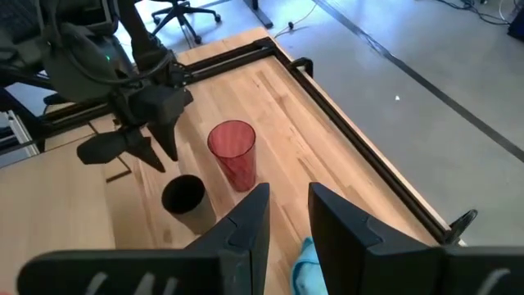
<question>Need to align with the black cup seen at [186, 201]: what's my horizontal and vertical correction?</question>
<answer>163 millimetres left, 214 millimetres down</answer>
<question>What's the left-right and up-down distance between where the gripper is pointing and the light blue cloth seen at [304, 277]?</question>
<answer>53 millimetres right, 305 millimetres down</answer>
<question>What's the depth to the light blue cloth?</question>
<answer>About 448 millimetres</answer>
<question>Please estimate how far the black cup seen at [186, 201] lies ahead of the gripper tips along its pointing axis.</question>
<answer>About 338 millimetres</answer>
